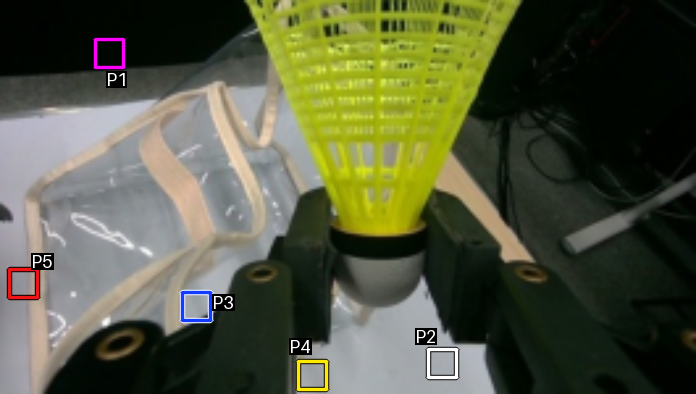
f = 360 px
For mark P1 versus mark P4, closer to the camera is mark P4.
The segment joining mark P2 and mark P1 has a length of 144 centimetres.
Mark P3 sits 31 centimetres from the camera.
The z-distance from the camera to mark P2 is 33 centimetres.
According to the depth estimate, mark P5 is 29 centimetres from the camera.
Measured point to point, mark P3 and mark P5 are 14 centimetres apart.
